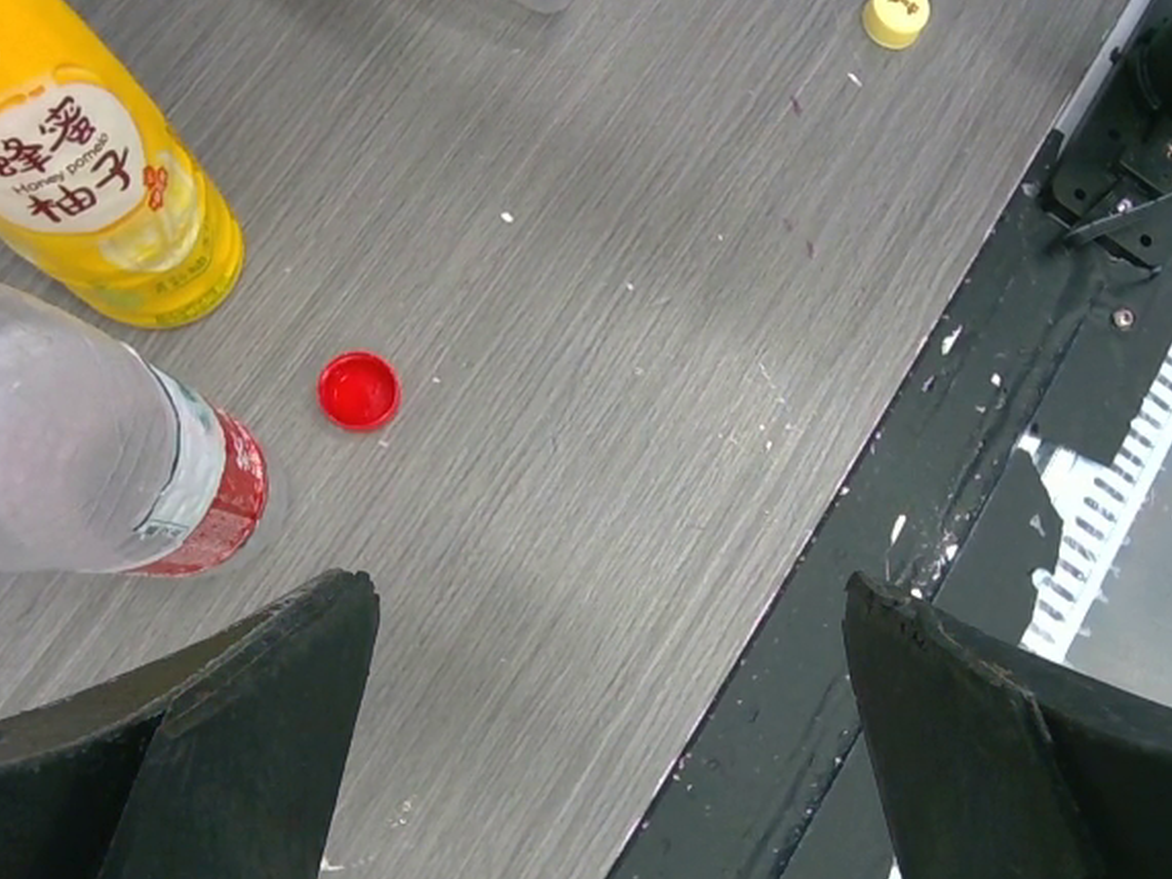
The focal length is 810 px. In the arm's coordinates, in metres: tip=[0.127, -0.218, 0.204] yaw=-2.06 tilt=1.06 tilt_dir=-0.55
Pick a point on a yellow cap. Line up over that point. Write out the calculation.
Yellow cap: pixel (881, 23)
Going straight down, the gripper lands at: (555, 616)
Offset right in the image ≈ 0.151 m
Offset up in the image ≈ 0.283 m
Image right, in the arm's axes = (cos(yaw), sin(yaw)) = (cos(-2.06), sin(-2.06)) = (-0.470, -0.883)
Image up, in the arm's axes = (-sin(yaw), cos(yaw)) = (0.883, -0.470)
Move = offset right * image right + offset up * image up = 0.151 * (-0.470, -0.883) + 0.283 * (0.883, -0.470) = (0.179, -0.266) m
Goal = tip + move = (0.127, -0.218) + (0.179, -0.266) = (0.306, -0.484) m
Length of the move = sqrt(0.179^2 + (-0.266)^2) = 0.321 m
Lined up to begin with (within 0.02 m)? 0.321 >= 0.02, so no
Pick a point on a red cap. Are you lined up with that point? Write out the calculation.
Red cap: pixel (358, 385)
Going straight down, the gripper lands at: (555, 616)
Offset right in the image ≈ -0.082 m
Offset up in the image ≈ 0.093 m
Image right, in the arm's axes = (cos(yaw), sin(yaw)) = (cos(-2.06), sin(-2.06)) = (-0.470, -0.883)
Image up, in the arm's axes = (-sin(yaw), cos(yaw)) = (0.883, -0.470)
Move = offset right * image right + offset up * image up = -0.082 * (-0.470, -0.883) + 0.093 * (0.883, -0.470) = (0.121, 0.029) m
Goal = tip + move = (0.127, -0.218) + (0.121, 0.029) = (0.248, -0.189) m
Length of the move = sqrt(0.121^2 + 0.029^2) = 0.124 m
Lined up (within 0.02 m)? 0.124 >= 0.02, so no
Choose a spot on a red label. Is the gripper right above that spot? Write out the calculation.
Red label: pixel (235, 516)
Going straight down, the gripper lands at: (555, 616)
Offset right in the image ≈ -0.106 m
Offset up in the image ≈ 0.029 m
Image right, in the arm's axes = (cos(yaw), sin(yaw)) = (cos(-2.06), sin(-2.06)) = (-0.470, -0.883)
Image up, in the arm's axes = (-sin(yaw), cos(yaw)) = (0.883, -0.470)
Move = offset right * image right + offset up * image up = -0.106 * (-0.470, -0.883) + 0.029 * (0.883, -0.470) = (0.075, 0.080) m
Goal = tip + move = (0.127, -0.218) + (0.075, 0.080) = (0.202, -0.138) m
Length of the move = sqrt(0.075^2 + 0.080^2) = 0.110 m
Lined up (within 0.02 m)? 0.110 >= 0.02, so no
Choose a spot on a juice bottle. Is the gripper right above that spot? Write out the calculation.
Juice bottle: pixel (83, 179)
Going straight down, the gripper lands at: (555, 616)
Offset right in the image ≈ -0.143 m
Offset up in the image ≈ 0.120 m
Image right, in the arm's axes = (cos(yaw), sin(yaw)) = (cos(-2.06), sin(-2.06)) = (-0.470, -0.883)
Image up, in the arm's axes = (-sin(yaw), cos(yaw)) = (0.883, -0.470)
Move = offset right * image right + offset up * image up = -0.143 * (-0.470, -0.883) + 0.120 * (0.883, -0.470) = (0.173, 0.070) m
Goal = tip + move = (0.127, -0.218) + (0.173, 0.070) = (0.300, -0.148) m
Length of the move = sqrt(0.173^2 + 0.070^2) = 0.187 m
Lined up (within 0.02 m)? 0.187 >= 0.02, so no
